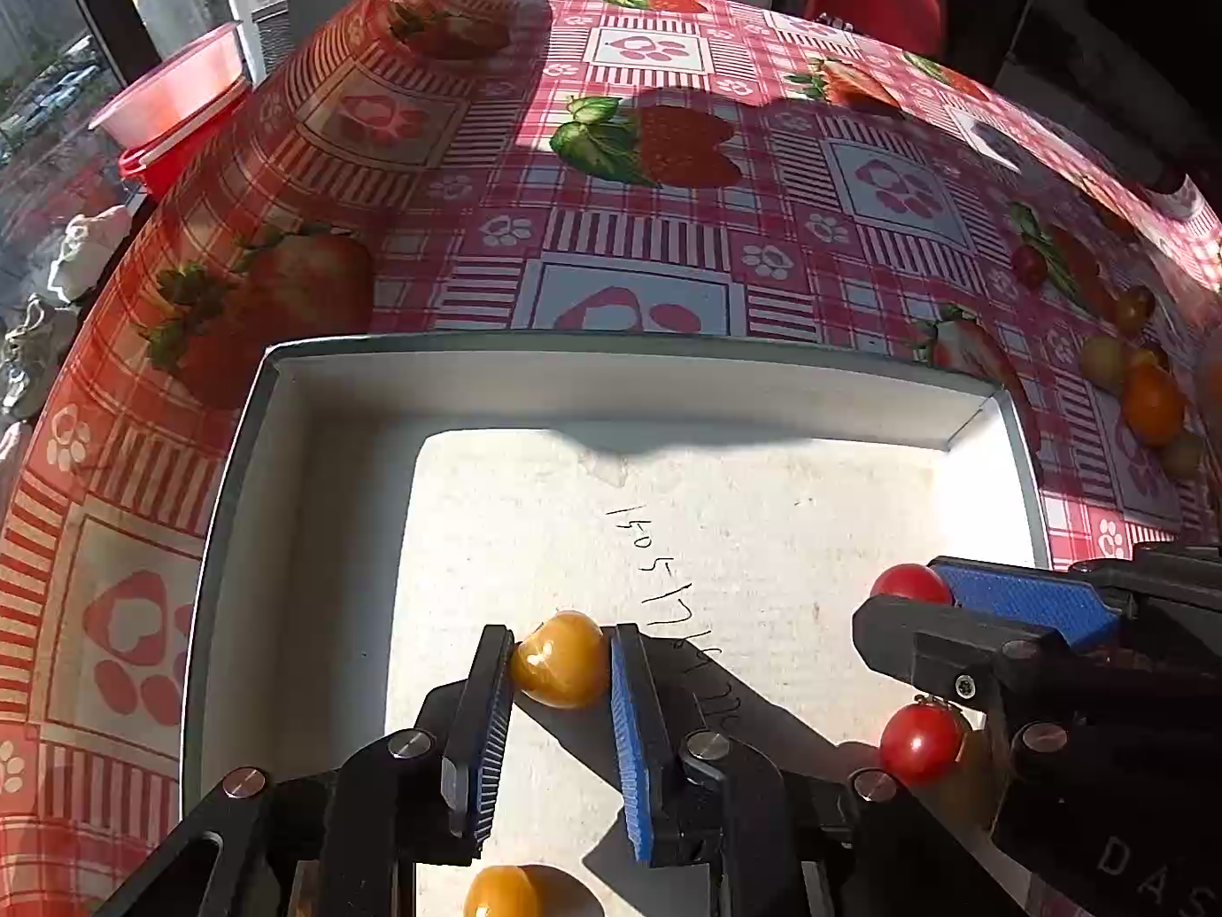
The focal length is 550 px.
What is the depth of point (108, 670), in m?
0.112
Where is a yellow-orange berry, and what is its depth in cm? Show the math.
Location: (558, 658)
Opposite edges: (560, 611), (560, 709)
Apparent size = 709 - 611 = 98 px
True size ≈ 2.1 cm
Depth = focal length * true size / apparent size = 550 * 2.1 / 98 = 11.8 cm
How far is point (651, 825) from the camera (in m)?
0.068
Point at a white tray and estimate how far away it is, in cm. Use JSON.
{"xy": [246, 603], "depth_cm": 12.0}
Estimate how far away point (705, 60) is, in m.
0.243
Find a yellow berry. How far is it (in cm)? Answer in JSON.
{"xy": [499, 902], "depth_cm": 9.7}
